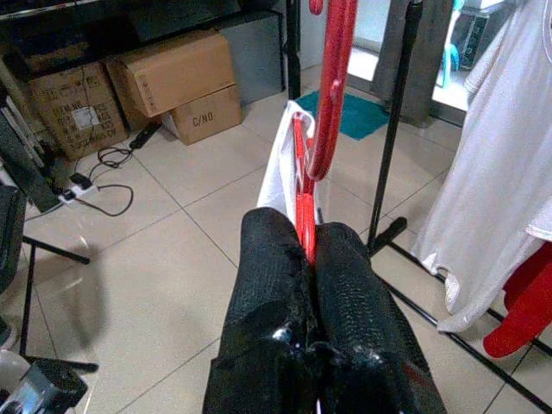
In this image, the depth of point [65, 333] is roughly 101 cm.
Measured from the camera, point [95, 375] is 91 cm away.
Going straight from point [450, 177] to point [76, 376] covers 81 cm.
Of point [450, 177] and point [40, 244], nearest the camera position is point [450, 177].
Point [16, 156] appears at a camera distance of 131 cm.
Seen from the camera, point [75, 133] lies at a depth of 160 cm.
The z-distance from the camera to point [76, 376] is 30 cm.
